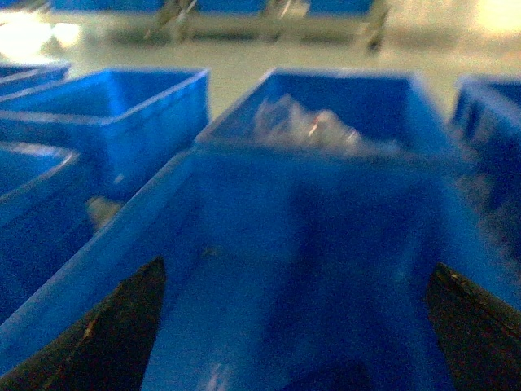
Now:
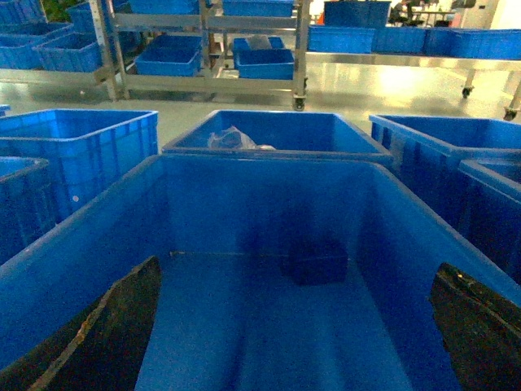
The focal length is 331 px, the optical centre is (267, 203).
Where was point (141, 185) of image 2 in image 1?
[165, 195]
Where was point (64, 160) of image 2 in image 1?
[104, 143]
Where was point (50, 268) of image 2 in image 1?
[37, 339]
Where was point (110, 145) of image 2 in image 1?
[153, 120]
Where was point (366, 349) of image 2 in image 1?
out of view
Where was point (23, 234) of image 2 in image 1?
[57, 235]
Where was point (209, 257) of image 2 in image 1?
[245, 260]
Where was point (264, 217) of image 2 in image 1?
[307, 225]
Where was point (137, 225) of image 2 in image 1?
[161, 240]
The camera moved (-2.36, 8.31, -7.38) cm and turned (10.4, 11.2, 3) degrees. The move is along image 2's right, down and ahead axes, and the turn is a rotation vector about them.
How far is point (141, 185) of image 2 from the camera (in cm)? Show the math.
Match in image 1: (165, 195)
Lens distortion: small
With the camera's turn undone = (165, 195) rotated by (-10.4, -11.2, -3) degrees = (88, 265)
Disparity in y = 265 − 185 = 80 px
Pixels from centre = 265 − 203 = 62 px
Depth = (focal length × move down − pixels from centre × move ahead) / disparity = (331 × 8.31 − 62 × (-7.38)) / 80 = (2750.61 − (-457.56)) / 80 = 3208.17 / 80 = 40.1 cm
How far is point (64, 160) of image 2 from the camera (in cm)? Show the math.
Match in image 1: (104, 143)
Lens distortion: small
With the camera's turn undone = (104, 143) rotated by (-10.4, -11.2, -3) degrees = (15, 212)
Disparity in y = 212 − 160 = 52 px
Pixels from centre = 212 − 203 = 9 px
Depth = (focal length × move down − pixels from centre × move ahead) / disparity = (331 × 8.31 − 9 × (-7.38)) / 52 = (2750.61 − (-66.42)) / 52 = 2817.03 / 52 = 54.2 cm
